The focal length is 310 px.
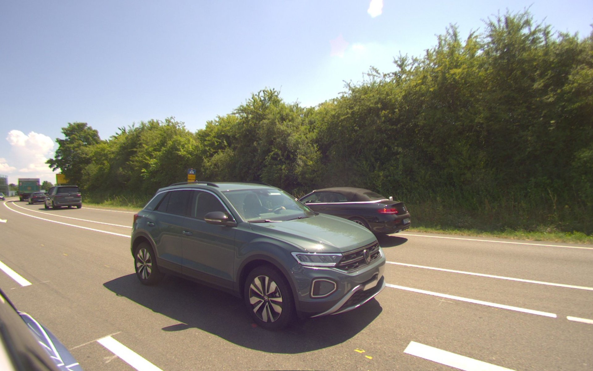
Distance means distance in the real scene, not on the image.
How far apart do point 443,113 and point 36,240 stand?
50.6ft

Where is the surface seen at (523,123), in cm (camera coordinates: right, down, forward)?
(900, -229, 1198)

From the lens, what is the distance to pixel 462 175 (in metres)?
12.5

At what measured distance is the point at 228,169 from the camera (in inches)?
867

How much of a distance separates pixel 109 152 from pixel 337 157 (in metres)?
35.0

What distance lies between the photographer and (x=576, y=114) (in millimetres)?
11103

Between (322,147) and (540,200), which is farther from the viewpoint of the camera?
(322,147)

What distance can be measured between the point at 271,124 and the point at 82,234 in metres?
10.7

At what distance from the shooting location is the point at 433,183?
13.6 meters

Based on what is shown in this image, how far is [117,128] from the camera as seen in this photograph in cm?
4937

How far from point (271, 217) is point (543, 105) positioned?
13.5 meters

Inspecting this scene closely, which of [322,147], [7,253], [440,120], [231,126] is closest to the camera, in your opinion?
[7,253]

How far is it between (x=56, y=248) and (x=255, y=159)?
1225 cm

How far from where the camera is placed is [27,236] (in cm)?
1035

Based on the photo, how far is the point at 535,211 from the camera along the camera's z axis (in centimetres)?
1043

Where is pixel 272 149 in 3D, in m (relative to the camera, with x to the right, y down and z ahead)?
(-1.08, -1.90, 17.36)

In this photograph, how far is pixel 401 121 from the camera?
604 inches

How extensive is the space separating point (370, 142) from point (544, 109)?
271 inches

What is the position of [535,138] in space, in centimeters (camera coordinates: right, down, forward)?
(882, -162, 1117)

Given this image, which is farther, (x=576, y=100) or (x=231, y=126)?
(x=231, y=126)

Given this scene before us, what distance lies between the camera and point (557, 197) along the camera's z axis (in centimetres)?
1042

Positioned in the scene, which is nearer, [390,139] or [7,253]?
[7,253]

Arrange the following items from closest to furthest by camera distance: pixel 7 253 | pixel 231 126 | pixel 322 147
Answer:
pixel 7 253 → pixel 322 147 → pixel 231 126
